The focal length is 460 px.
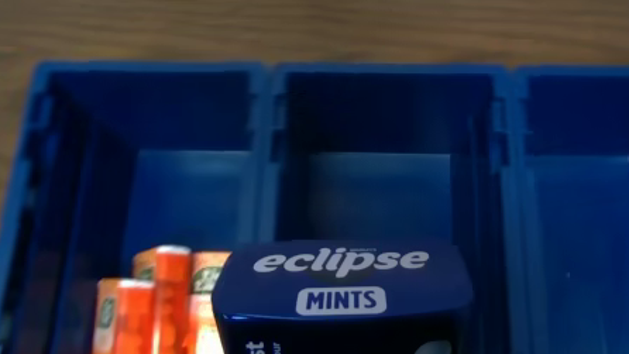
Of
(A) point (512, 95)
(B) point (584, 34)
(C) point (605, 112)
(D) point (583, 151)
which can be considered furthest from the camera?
(B) point (584, 34)

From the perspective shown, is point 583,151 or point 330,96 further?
point 583,151

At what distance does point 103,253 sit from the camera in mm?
230

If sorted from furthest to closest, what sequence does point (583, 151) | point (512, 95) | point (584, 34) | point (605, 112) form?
point (584, 34)
point (583, 151)
point (605, 112)
point (512, 95)

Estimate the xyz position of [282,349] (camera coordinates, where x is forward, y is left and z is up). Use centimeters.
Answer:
(6.6, 0.4, -2.5)

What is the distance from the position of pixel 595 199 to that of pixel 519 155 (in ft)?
0.327

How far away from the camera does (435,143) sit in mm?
238

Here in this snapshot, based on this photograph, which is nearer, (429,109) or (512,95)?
(512,95)

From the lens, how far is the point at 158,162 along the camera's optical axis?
26.3 cm

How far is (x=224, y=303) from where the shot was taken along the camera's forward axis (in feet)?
0.224

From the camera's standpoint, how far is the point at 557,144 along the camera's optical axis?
0.233 m

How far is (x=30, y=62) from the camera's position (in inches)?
12.11

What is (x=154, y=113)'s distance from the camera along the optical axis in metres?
0.231

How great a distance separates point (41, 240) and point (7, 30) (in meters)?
0.194

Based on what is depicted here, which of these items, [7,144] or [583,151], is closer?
[583,151]

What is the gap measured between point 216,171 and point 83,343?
104mm

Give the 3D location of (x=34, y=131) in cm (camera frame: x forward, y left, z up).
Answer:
(19.3, 10.9, 1.7)

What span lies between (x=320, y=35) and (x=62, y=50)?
0.161m

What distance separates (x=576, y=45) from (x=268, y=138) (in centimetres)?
21.1

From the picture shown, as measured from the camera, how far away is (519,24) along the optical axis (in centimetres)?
28.3

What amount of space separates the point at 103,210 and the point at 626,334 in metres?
0.263

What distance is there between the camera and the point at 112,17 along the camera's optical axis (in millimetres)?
313

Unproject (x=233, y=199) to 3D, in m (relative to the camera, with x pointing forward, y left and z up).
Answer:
(0.255, 0.043, -0.013)
